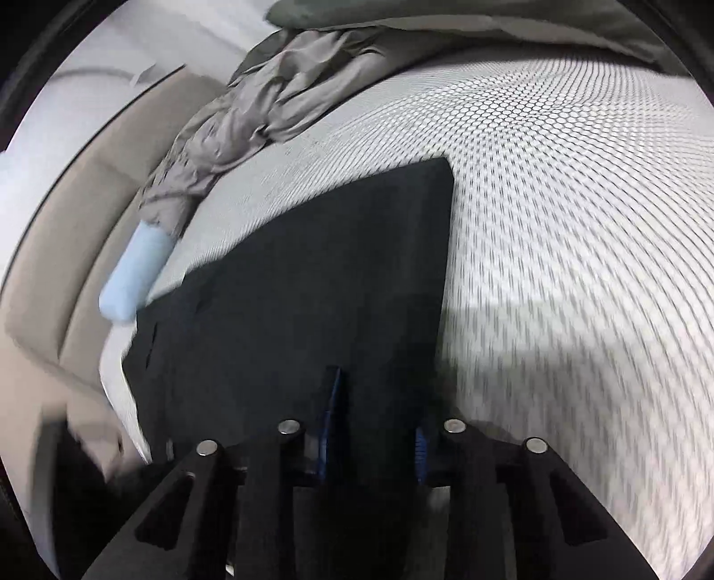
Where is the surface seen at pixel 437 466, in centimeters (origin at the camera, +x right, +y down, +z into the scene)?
(2.1, 4.6, 6.7)

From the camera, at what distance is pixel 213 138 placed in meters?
0.649

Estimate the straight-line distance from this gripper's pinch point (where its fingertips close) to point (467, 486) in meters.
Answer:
0.079

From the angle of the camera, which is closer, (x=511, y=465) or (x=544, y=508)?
(x=544, y=508)

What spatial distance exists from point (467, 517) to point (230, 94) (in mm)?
1196

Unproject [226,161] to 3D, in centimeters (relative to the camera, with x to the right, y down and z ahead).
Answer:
(-43.4, -45.2, 69.1)

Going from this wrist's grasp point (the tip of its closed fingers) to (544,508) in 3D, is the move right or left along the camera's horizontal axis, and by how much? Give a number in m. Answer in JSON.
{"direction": "right", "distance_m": 0.041}

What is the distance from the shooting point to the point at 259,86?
485 millimetres

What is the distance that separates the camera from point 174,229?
75.9cm

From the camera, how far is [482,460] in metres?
0.063

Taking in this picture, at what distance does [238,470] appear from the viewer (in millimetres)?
61

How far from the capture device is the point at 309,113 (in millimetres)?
494

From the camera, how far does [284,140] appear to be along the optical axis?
53.4 centimetres

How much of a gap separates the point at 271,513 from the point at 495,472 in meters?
0.057

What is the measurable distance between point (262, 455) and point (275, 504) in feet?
0.063

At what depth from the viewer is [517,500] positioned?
5.2cm

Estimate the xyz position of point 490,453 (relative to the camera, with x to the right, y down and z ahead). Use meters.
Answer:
(0.036, 0.043, 0.065)

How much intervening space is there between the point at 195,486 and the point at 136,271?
3.299ft

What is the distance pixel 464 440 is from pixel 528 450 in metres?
0.021

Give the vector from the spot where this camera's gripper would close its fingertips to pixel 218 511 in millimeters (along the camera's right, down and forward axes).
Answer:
(-38, 16, -82)

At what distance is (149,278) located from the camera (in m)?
0.728
